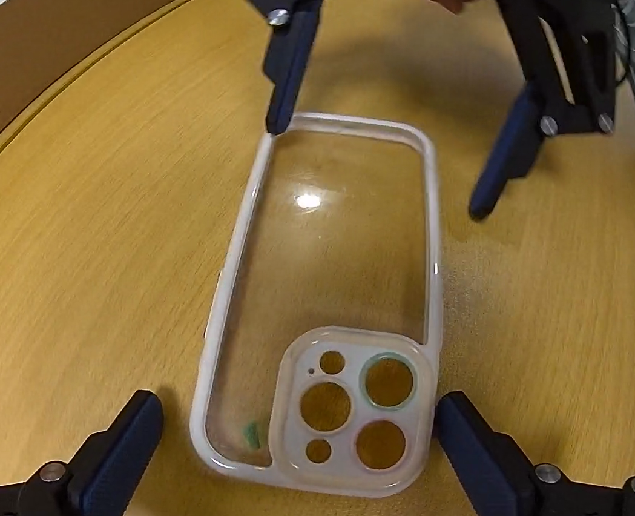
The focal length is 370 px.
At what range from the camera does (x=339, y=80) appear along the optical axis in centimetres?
19.6

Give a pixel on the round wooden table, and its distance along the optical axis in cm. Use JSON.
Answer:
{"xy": [62, 326], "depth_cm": 12.6}

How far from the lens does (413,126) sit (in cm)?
17.9

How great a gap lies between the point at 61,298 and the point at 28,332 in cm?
2.2

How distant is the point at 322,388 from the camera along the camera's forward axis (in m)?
0.114

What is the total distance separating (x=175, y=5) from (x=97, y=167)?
186mm

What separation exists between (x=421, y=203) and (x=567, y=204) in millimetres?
87

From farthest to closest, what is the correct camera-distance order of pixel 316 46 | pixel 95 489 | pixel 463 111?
pixel 316 46 > pixel 463 111 > pixel 95 489

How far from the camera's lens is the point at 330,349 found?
0.114 meters

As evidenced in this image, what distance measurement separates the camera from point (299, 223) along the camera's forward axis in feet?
0.483

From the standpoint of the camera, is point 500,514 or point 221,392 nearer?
point 500,514

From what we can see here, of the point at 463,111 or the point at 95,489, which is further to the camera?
the point at 463,111

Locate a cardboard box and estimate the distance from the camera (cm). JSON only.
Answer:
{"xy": [2, 102], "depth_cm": 15.8}

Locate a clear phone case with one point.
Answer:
[325,309]

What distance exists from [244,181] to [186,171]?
29 millimetres

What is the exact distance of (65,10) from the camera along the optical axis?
162 mm

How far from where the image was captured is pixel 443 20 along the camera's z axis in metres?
0.247

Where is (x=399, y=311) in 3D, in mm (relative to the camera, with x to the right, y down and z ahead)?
(29, 19, 130)

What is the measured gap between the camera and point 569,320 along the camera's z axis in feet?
0.434

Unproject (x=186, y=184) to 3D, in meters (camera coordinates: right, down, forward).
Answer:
(-0.059, -0.034, 0.159)
